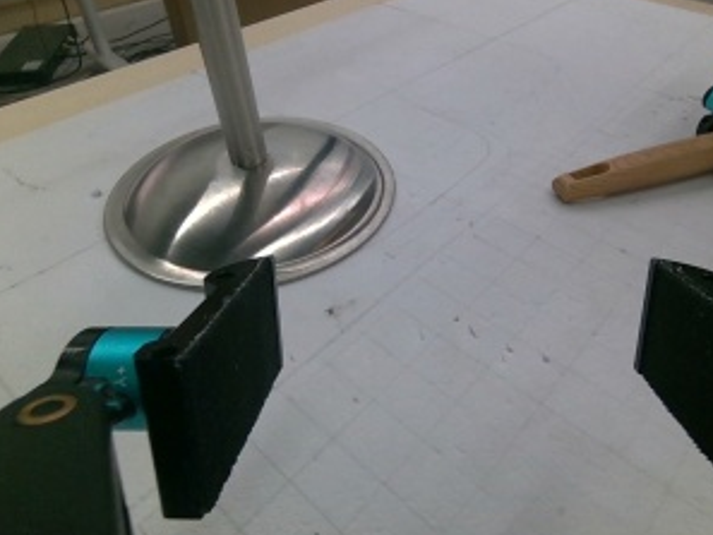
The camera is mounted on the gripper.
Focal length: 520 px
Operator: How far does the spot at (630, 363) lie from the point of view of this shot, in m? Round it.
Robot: 0.20 meters
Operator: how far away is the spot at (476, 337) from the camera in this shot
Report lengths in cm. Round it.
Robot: 21 centimeters
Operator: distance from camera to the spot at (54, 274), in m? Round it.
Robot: 0.25 meters
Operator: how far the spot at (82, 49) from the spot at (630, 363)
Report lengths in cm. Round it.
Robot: 225 centimeters
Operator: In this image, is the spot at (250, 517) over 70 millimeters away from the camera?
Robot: Yes
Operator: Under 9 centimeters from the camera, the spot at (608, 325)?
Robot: No
